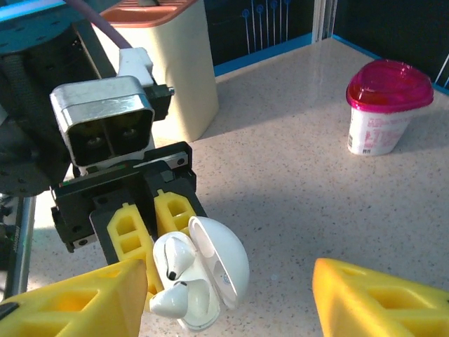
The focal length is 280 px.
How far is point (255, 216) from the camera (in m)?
0.364
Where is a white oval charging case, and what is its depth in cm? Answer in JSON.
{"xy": [217, 275], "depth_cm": 13.1}
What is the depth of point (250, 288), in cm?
30.3
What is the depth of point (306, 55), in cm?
63.4
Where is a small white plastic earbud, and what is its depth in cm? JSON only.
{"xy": [169, 303], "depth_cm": 11.5}
